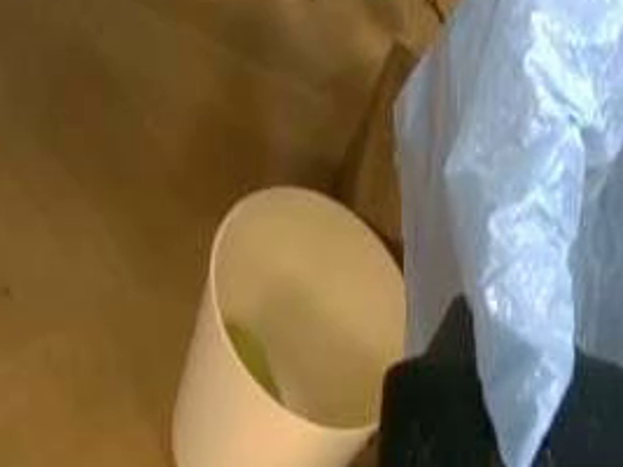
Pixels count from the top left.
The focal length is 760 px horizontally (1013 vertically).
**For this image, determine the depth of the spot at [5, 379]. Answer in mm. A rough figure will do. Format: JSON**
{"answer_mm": 870}

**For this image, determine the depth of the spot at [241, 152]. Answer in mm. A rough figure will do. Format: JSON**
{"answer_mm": 1172}

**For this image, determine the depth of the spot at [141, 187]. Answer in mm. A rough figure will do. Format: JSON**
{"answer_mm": 1068}

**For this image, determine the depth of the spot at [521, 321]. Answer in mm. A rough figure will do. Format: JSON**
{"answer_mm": 87}

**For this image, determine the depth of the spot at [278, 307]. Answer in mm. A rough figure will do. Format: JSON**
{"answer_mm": 889}

